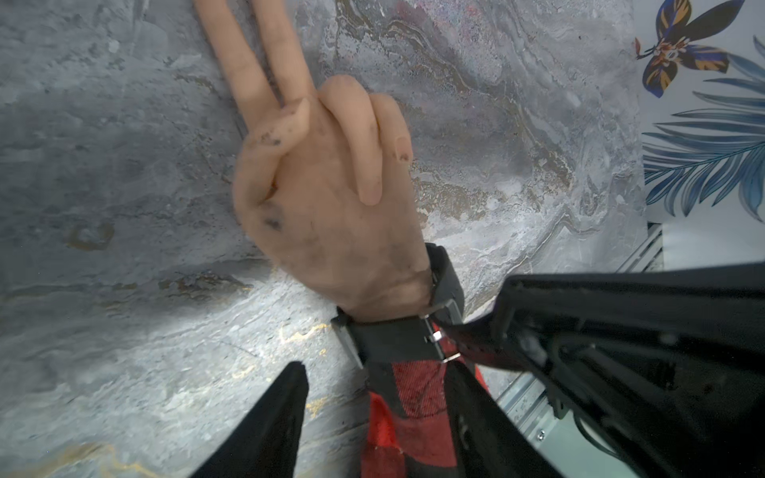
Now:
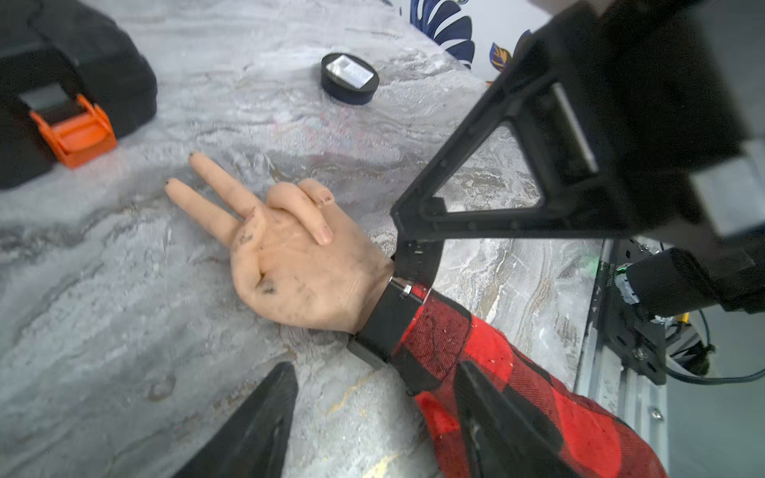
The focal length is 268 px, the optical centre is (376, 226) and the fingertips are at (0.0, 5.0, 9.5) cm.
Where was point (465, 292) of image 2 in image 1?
[471, 280]
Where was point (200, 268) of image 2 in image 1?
[185, 89]
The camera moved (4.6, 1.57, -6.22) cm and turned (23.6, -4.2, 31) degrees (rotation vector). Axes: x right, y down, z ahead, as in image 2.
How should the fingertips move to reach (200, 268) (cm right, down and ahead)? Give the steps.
In image 1: (185, 89)
Lens distortion: small, but non-square pixels can throw off triangulation
Depth by eye: about 20.1 cm
Right of the camera: about -13.2 cm
Down from the camera: about 3.0 cm
From the fingertips = (right, down, depth) - fingertips = (-13.2, 3.0, 20.1) - (0.0, 5.0, 9.5) = (-13.2, -2.0, 10.6) cm
Between the fingers? no
